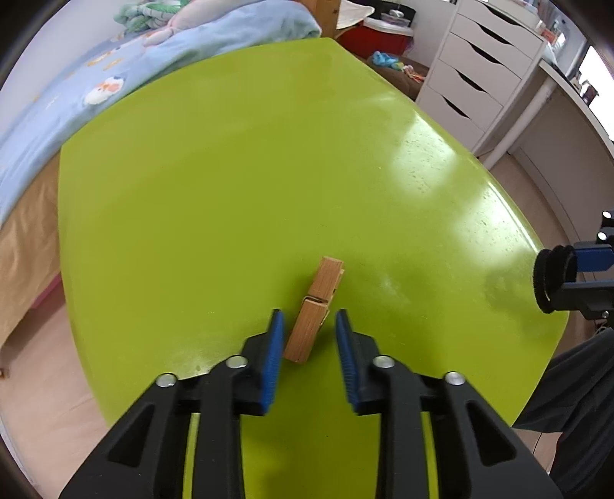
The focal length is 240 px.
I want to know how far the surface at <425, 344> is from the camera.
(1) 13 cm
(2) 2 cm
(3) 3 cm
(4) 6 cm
(1) 13 cm

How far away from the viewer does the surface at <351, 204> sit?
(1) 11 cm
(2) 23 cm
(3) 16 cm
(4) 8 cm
(3) 16 cm

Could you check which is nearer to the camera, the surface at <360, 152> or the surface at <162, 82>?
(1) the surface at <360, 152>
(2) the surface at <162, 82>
(1) the surface at <360, 152>

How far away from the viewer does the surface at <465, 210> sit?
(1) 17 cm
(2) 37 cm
(1) 17 cm

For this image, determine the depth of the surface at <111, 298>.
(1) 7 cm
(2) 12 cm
(2) 12 cm

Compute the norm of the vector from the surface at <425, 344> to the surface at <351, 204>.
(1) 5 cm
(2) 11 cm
(2) 11 cm

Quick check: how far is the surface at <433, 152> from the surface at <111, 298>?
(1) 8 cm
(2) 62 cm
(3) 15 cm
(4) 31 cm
(4) 31 cm

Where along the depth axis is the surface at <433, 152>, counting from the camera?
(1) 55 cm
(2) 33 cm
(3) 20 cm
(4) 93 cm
(3) 20 cm

